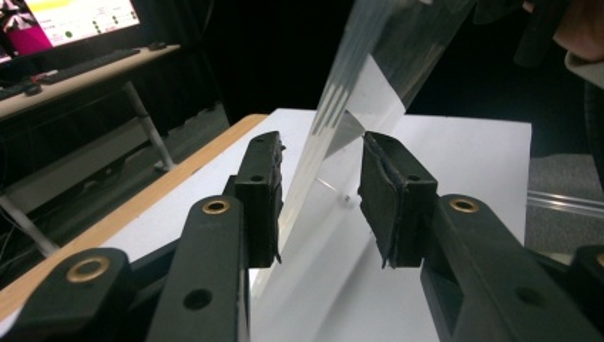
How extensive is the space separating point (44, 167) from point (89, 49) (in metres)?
0.72

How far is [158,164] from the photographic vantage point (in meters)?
2.13

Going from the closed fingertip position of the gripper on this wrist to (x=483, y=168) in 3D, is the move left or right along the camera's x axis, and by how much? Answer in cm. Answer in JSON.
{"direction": "right", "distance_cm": 24.9}

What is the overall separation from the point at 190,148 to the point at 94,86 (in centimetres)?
115.5

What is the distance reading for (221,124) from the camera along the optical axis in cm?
253.7

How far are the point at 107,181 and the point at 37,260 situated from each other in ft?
2.25

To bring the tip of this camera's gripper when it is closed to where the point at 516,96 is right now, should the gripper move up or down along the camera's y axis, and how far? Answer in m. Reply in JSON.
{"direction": "up", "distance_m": 0.200}

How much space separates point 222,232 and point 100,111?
1971 mm

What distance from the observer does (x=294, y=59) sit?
1.23 metres

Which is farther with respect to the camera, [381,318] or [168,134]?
[168,134]

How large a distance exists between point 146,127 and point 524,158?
1.83 metres

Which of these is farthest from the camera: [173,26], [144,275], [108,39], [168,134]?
[168,134]

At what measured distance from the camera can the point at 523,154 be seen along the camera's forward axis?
17.29 inches

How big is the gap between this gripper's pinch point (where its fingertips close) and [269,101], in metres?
1.36

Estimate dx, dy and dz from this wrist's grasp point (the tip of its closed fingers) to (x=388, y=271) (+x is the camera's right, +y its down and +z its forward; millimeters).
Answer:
(85, 110, 216)

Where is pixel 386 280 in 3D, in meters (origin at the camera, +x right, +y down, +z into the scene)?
(0.086, 0.111, 0.316)

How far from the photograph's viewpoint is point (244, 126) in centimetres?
75.9

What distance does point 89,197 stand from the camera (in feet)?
6.42

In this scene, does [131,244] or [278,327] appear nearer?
[278,327]

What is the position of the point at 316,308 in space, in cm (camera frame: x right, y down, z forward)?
(1.4, 13.5, 30.4)

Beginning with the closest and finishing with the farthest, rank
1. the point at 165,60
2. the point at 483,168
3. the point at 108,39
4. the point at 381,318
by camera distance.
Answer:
1. the point at 381,318
2. the point at 483,168
3. the point at 165,60
4. the point at 108,39

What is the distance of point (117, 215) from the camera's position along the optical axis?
542 millimetres

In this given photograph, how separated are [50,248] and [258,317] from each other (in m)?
1.69

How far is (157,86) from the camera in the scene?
2.22 m

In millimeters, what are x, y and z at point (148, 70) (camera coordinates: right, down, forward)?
(-641, -421, 1285)

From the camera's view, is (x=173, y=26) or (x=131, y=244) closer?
(x=131, y=244)

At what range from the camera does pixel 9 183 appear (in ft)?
4.52
